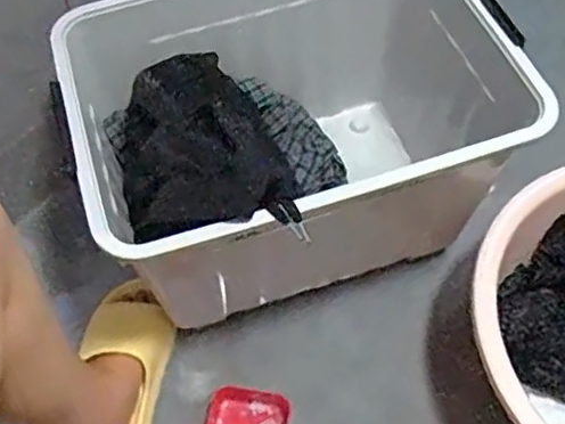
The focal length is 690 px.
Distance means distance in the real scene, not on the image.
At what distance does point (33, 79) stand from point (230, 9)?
242 mm

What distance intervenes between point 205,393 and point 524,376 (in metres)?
0.359

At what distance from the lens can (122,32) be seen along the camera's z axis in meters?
0.771

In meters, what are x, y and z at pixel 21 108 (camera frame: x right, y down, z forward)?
(-0.302, -0.119, 0.771)

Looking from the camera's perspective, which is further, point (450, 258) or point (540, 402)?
point (450, 258)

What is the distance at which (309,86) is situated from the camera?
0.951m

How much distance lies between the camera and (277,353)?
85.1 cm

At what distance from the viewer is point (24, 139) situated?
80.3cm

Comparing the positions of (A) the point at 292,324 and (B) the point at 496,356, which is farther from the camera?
(A) the point at 292,324

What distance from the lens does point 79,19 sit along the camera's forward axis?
2.414ft

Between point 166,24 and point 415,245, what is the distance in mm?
403

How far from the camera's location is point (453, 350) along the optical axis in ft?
2.840

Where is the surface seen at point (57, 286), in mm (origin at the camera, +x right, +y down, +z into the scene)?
(-300, 99, 903)

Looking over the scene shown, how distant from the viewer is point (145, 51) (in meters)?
0.794

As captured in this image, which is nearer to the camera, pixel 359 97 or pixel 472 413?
pixel 472 413

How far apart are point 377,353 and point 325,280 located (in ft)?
0.362

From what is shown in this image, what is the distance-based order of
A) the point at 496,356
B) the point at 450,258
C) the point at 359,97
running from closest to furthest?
the point at 496,356 < the point at 450,258 < the point at 359,97

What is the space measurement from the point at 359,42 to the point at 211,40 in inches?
7.96

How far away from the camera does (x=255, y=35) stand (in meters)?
0.844

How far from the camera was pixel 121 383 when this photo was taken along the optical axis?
0.745 meters

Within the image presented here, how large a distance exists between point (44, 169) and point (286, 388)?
403 millimetres

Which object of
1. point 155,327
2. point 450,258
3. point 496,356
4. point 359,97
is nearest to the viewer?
point 496,356

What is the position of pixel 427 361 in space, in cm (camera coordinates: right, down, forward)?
(17.8, 18.4, 86.9)
